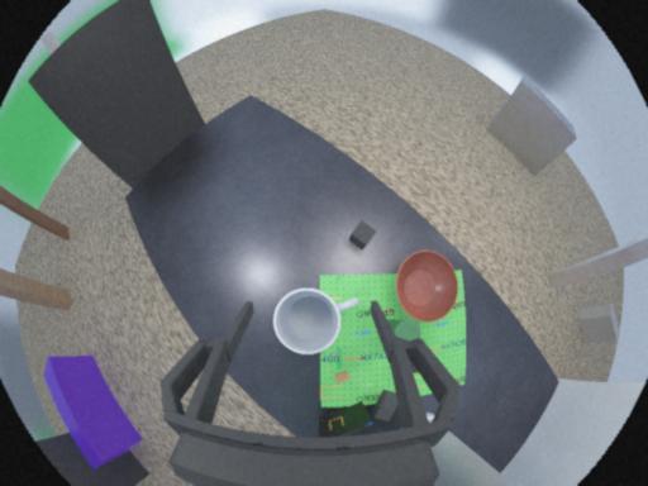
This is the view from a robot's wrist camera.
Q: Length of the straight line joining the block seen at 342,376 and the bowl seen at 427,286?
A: 231 mm
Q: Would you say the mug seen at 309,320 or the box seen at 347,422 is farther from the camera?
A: The mug
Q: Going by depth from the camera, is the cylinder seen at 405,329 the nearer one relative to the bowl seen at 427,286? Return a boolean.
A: True
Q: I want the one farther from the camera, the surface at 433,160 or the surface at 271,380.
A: The surface at 433,160
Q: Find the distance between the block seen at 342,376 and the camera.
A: 330 mm
